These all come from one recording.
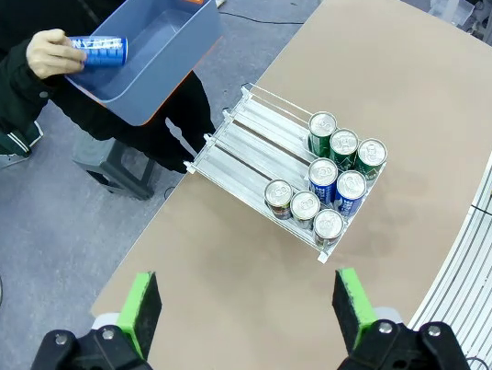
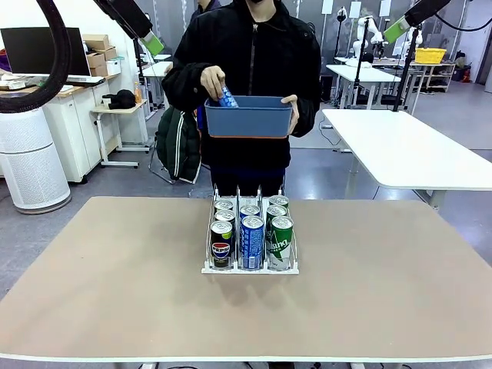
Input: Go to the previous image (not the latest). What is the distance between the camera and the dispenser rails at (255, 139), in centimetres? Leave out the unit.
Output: 75.5
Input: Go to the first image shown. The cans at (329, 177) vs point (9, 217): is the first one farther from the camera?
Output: no
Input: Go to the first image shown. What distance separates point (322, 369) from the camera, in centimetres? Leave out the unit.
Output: 58.0
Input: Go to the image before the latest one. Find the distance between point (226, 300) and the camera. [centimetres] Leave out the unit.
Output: 66.4
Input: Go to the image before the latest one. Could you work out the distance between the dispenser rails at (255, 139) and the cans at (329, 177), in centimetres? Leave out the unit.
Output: 25.2
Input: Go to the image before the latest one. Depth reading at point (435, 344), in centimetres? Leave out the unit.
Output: 8.1
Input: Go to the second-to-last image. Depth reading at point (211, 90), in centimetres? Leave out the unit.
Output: 195.0
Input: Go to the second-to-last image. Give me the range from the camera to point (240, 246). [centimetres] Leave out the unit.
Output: 69.3
